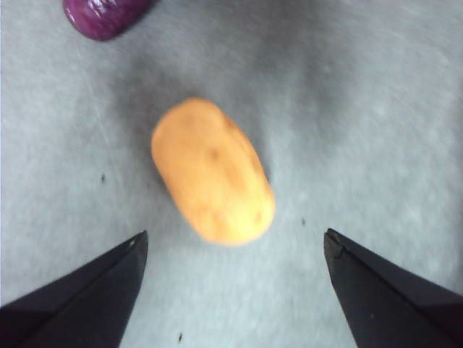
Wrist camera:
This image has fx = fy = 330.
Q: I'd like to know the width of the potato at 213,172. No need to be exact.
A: Best guess: 6 centimetres.
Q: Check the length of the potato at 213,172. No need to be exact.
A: Estimated 9 centimetres.
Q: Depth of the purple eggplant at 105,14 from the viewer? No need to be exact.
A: It's roughly 19 centimetres from the lens.
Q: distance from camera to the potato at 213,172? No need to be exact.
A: 18 centimetres or so.
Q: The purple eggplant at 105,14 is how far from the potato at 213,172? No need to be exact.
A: Straight line: 11 centimetres.
